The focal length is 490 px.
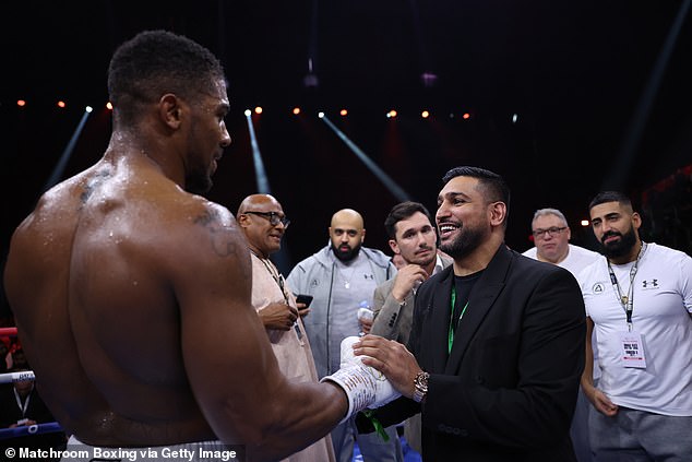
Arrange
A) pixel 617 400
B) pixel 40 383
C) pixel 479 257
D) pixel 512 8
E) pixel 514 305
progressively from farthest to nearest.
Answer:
pixel 512 8 → pixel 617 400 → pixel 479 257 → pixel 514 305 → pixel 40 383

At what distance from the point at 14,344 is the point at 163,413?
13.0 feet

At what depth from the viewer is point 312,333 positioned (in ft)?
12.6

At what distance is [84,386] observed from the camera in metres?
1.01

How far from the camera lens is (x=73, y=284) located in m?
0.96

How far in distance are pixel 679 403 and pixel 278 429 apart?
2274mm

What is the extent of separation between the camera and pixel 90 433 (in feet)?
3.32

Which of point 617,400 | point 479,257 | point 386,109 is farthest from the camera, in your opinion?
point 386,109

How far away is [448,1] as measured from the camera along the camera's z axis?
6566mm

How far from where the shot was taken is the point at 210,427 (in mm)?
1007

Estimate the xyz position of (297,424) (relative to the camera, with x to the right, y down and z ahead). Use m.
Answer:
(-0.10, 0.41, 1.04)

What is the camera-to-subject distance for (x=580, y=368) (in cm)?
147

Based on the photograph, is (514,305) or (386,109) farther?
(386,109)

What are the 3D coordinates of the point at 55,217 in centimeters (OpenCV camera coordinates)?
(-63, -3, 105)

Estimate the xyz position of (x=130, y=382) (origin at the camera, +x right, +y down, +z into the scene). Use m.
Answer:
(-0.42, 0.29, 0.95)

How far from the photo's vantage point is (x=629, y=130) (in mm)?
8797

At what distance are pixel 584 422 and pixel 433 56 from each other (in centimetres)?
617

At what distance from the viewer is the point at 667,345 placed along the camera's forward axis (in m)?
2.47

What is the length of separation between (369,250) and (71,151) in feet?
23.4

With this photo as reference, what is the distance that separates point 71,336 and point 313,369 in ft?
5.14

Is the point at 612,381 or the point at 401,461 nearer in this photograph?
the point at 612,381

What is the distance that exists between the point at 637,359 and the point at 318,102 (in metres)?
7.65

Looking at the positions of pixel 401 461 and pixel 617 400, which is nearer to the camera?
pixel 617 400
